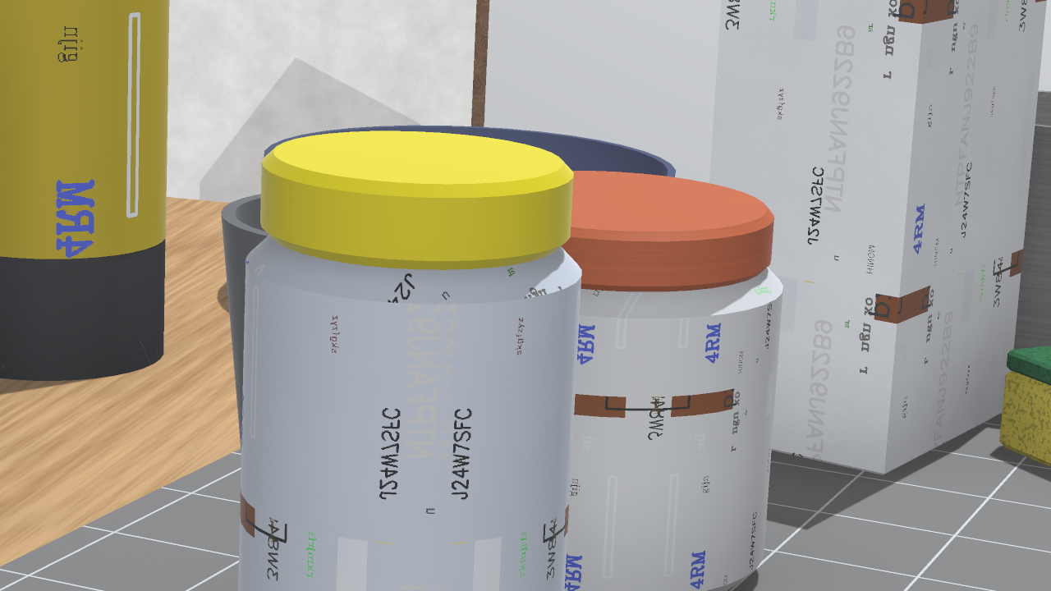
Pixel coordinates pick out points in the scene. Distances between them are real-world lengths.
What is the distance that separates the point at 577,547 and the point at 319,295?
197mm

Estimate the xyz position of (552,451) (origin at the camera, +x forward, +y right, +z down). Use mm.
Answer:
(455, 5, 28)

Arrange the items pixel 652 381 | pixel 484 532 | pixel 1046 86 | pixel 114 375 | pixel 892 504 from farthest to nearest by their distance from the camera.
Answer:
1. pixel 1046 86
2. pixel 114 375
3. pixel 892 504
4. pixel 652 381
5. pixel 484 532

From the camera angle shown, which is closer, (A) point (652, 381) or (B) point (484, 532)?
(B) point (484, 532)

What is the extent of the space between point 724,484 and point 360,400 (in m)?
0.205

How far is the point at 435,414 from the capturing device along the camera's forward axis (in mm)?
438

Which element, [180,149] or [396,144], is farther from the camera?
[180,149]

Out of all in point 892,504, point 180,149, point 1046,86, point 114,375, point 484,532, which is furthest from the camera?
point 180,149

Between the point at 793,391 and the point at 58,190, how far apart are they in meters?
0.238

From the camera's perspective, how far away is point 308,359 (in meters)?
0.441

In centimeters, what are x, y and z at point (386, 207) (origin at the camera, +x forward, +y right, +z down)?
(43.2, -2.4, -1.5)

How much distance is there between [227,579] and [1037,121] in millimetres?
381

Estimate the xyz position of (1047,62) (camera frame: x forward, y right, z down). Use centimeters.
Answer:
(247.7, 50.8, -22.7)

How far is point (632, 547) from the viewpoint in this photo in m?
0.618

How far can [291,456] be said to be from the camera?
0.447 meters

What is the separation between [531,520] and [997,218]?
0.375m

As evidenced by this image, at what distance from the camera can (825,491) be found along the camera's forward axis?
2.410ft

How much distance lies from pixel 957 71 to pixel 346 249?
35.4 centimetres

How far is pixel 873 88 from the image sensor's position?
732 millimetres

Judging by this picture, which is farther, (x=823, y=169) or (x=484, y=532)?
(x=823, y=169)

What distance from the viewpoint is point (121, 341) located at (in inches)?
32.42

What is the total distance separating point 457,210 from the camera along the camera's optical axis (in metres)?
0.433

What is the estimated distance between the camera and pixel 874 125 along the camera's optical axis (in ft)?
2.409
